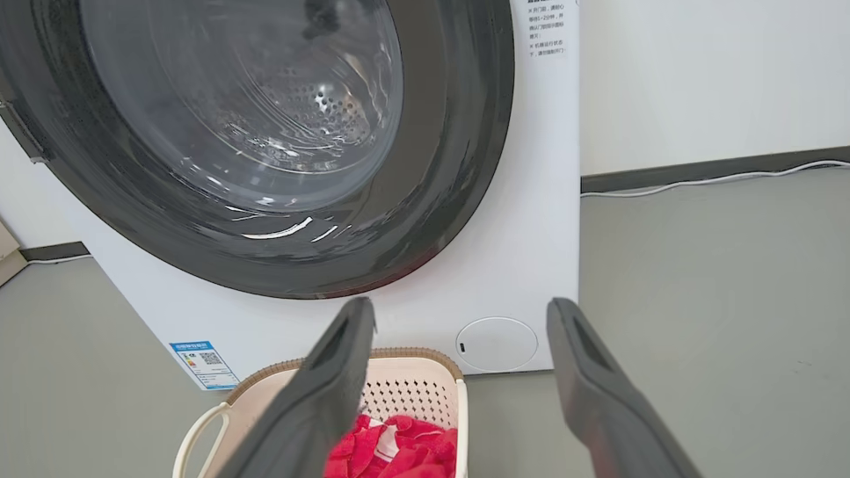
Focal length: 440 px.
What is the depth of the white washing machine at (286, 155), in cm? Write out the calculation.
Actual size: about 57.2 cm
Opposite edges: (29, 155), (577, 155)
Size in pixels = 577 - 29 = 548 px
Depth = focal length * actual size / size in pixels = 440 * 57.2 / 548 = 45.9 cm
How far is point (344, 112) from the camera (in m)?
0.473
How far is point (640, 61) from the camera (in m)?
0.939
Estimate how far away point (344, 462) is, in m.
0.552
